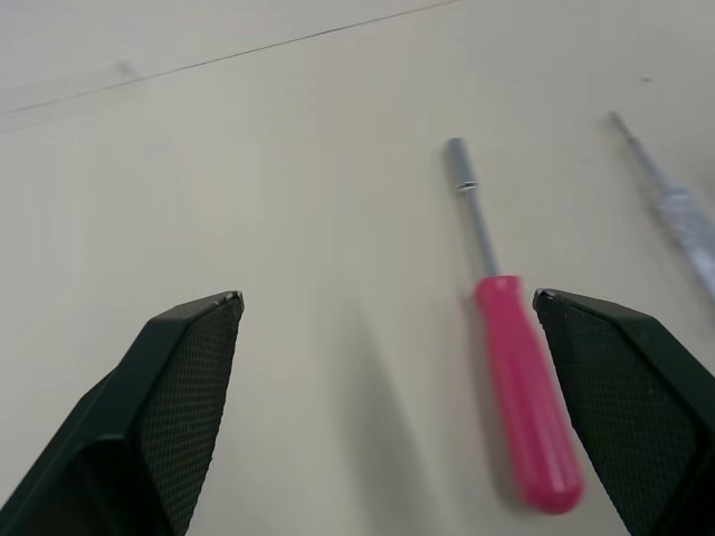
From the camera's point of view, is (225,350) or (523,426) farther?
(523,426)

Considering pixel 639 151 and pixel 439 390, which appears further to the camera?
pixel 639 151

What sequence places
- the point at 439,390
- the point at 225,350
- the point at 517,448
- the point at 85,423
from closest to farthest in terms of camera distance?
the point at 85,423 < the point at 225,350 < the point at 517,448 < the point at 439,390

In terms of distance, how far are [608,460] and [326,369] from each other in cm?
12.2

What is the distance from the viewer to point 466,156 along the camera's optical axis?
23.4cm

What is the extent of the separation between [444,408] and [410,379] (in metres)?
0.017

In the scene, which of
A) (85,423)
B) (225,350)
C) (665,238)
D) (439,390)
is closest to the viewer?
(85,423)

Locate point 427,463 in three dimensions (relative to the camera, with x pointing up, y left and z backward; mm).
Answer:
(-72, -27, -162)

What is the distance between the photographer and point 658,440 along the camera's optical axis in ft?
0.204

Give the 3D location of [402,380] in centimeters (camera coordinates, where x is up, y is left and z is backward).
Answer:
(-4.5, -2.0, -18.0)

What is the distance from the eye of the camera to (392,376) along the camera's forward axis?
181 mm

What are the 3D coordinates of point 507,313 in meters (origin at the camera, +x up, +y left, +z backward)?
(-0.017, -0.060, -0.170)

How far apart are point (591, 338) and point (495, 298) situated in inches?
3.83

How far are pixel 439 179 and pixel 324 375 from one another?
0.119m

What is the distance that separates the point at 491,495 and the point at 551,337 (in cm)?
8.9

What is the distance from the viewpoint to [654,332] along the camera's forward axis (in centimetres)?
7.0

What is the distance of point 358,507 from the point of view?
15.5 centimetres

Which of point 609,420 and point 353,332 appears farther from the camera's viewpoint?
point 353,332

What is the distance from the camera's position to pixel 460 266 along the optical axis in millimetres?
204

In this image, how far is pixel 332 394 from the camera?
17.7 cm

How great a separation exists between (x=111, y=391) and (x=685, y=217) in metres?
0.252

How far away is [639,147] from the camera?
0.239 metres

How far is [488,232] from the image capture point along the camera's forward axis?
0.214 metres
